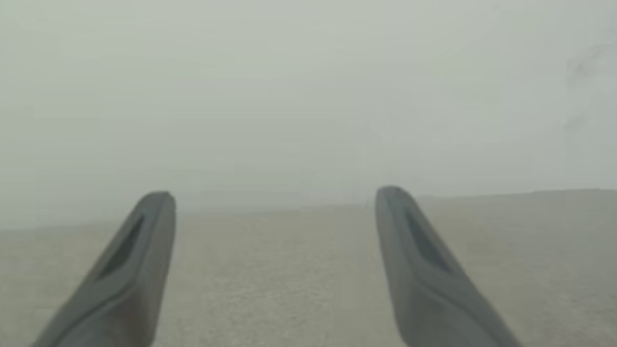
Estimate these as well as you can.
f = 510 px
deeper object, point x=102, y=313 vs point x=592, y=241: point x=592, y=241
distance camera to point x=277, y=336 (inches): 13
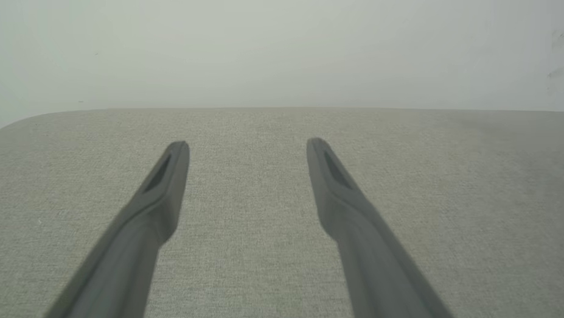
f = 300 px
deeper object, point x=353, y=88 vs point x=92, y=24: point x=353, y=88
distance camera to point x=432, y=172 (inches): 14
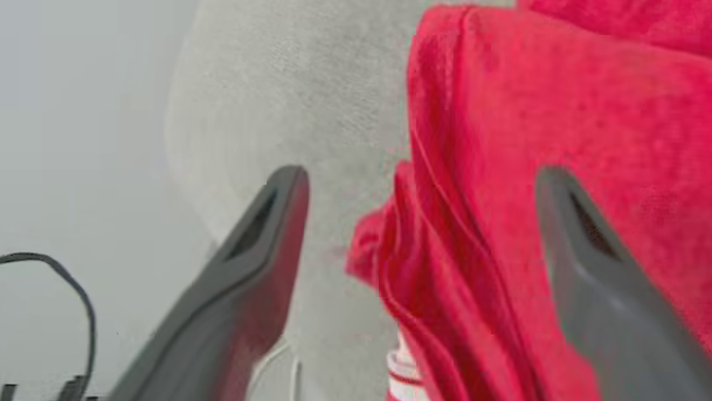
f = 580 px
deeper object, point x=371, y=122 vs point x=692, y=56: point x=371, y=122
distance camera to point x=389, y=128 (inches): 10
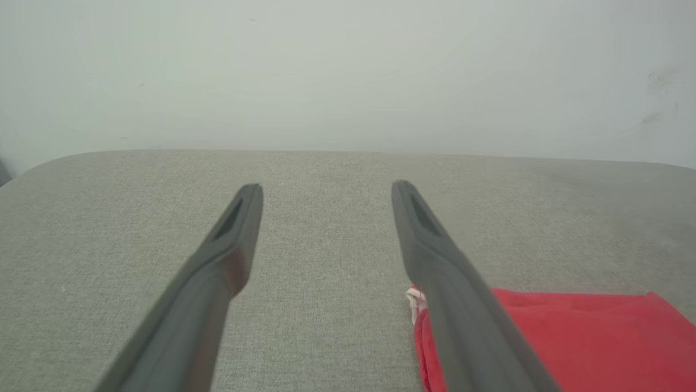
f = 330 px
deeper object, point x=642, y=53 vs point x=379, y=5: point x=642, y=53
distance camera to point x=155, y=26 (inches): 21
